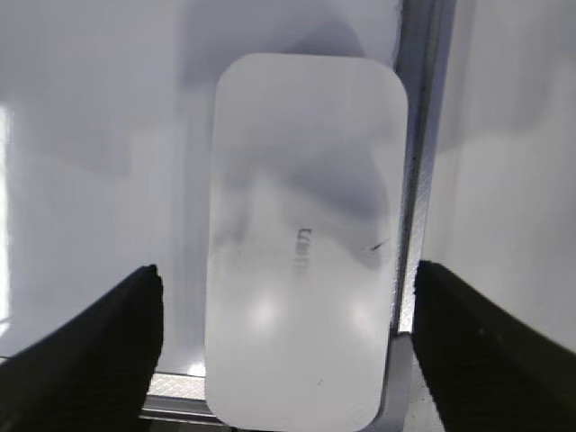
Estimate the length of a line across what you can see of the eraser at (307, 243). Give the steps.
Physical span: about 6.1 cm
Endpoints: (209, 238), (396, 249)
Apparent span = sqrt((396 - 209)^2 + (249 - 238)^2) = 187 px
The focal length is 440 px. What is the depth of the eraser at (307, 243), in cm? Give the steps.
Depth = focal length * physical span / apparent span = 440 * 6.1 / 187 = 14.4 cm
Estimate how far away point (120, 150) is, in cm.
17.3
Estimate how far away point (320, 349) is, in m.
0.149
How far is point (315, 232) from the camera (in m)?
0.142
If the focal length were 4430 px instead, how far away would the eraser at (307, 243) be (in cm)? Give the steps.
Depth = focal length * physical span / apparent span = 4430 * 6.1 / 187 = 144.5 cm
